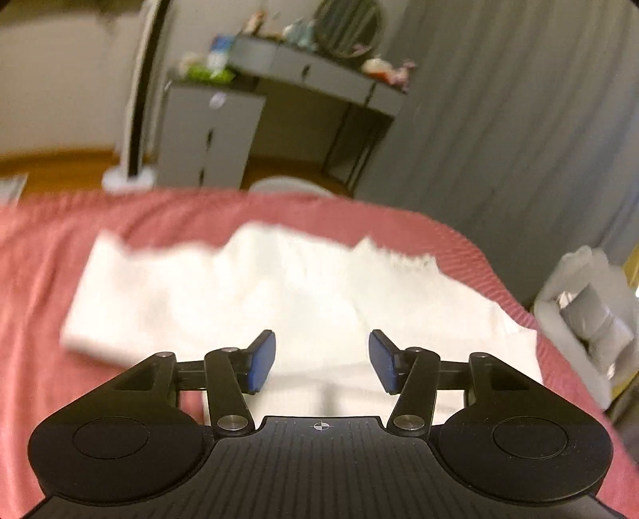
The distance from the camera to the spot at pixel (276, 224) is 37.4cm.
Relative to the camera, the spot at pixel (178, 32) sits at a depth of 93.1cm.
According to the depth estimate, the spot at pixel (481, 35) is 95.6cm from the camera.
